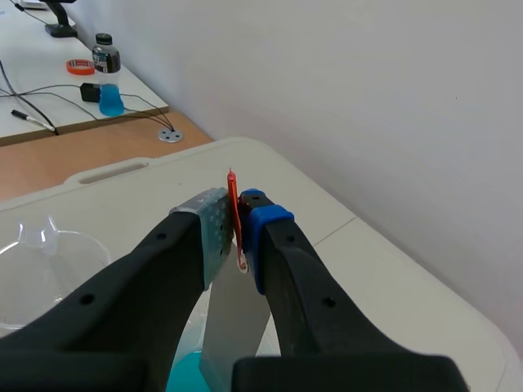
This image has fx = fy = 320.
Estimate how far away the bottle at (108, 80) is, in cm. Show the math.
Physical size ~ 22.7 cm
Endpoints: (103, 33), (113, 116)
Size in pixels = sqrt((113 - 103)**2 + (116 - 33)**2) = 84 px
Distance from the camera = focal length * physical size / size in pixels = 320 * 22.7 / 84 = 86.5 cm
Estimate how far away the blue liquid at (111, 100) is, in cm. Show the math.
Physical size ~ 8.9 cm
Endpoints: (111, 85), (111, 116)
Size in pixels = 116 - 85 = 31 px
Distance from the camera = focal length * physical size / size in pixels = 320 * 8.9 / 31 = 91.9 cm
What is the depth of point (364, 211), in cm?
65.9
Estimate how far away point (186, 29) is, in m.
0.878
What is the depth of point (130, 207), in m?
0.433
